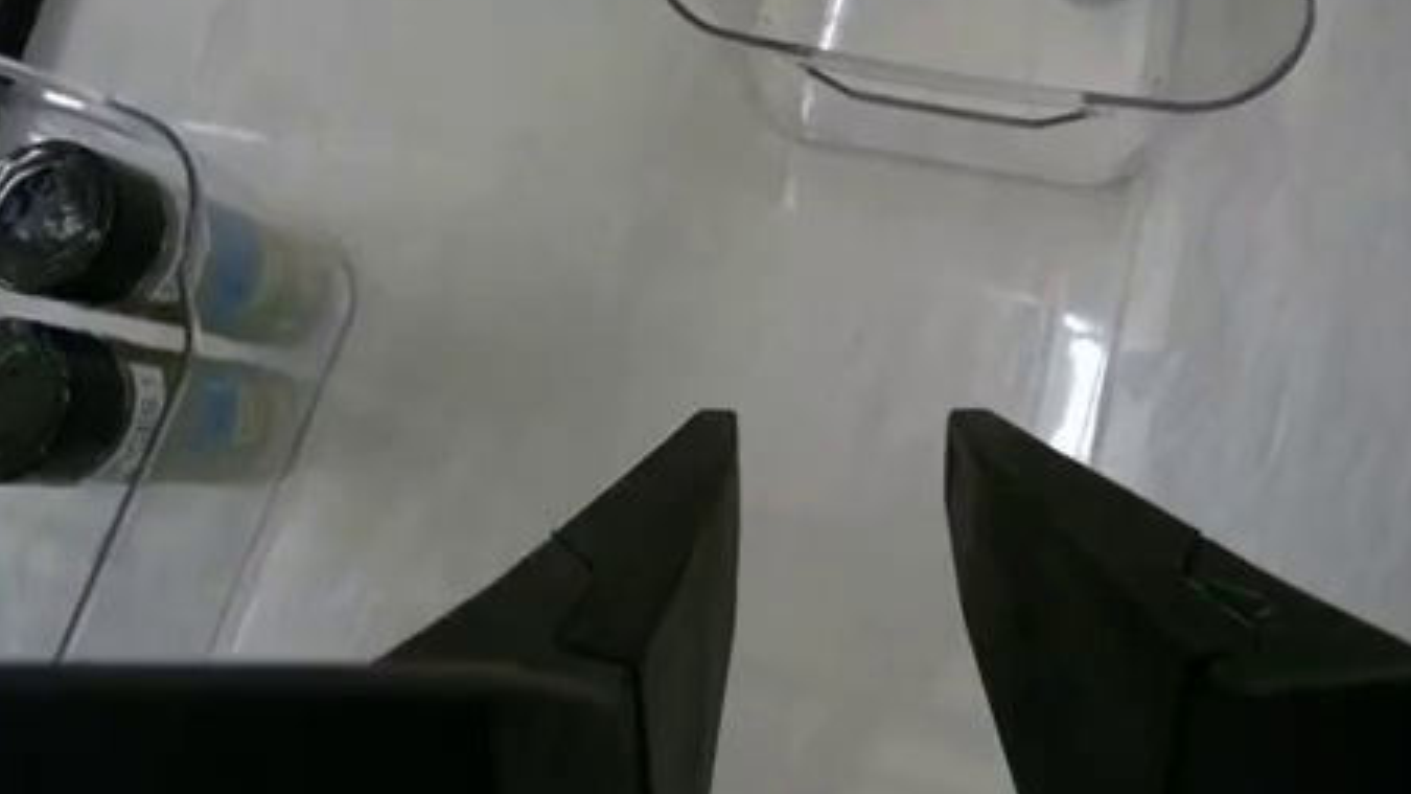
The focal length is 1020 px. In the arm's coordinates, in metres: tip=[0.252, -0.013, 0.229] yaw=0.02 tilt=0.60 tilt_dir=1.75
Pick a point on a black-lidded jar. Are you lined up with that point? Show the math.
Black-lidded jar: pixel (42, 400)
Spot straight below the gripper: (865, 502)
Gap right in the picture: about -0.214 m
Gap up in the picture: about 0.025 m
Picture right, in the arm's axes = (cos(yaw), sin(yaw)) = (cos(0.02), sin(0.02)) = (1.000, 0.020)
Picture up, in the arm's axes = (-sin(yaw), cos(yaw)) = (-0.020, 1.000)
Move = gap right * picture right + gap up * picture up = -0.214 * (1.000, 0.020) + 0.025 * (-0.020, 1.000) = (-0.214, 0.021) m
New position = tip + move = (0.252, -0.013) + (-0.214, 0.021) = (0.038, 0.008) m
Length of the move = sqrt((-0.214)^2 + 0.021^2) = 0.215 m
Lined up (within 0.02 m)? 0.215 >= 0.02, so no
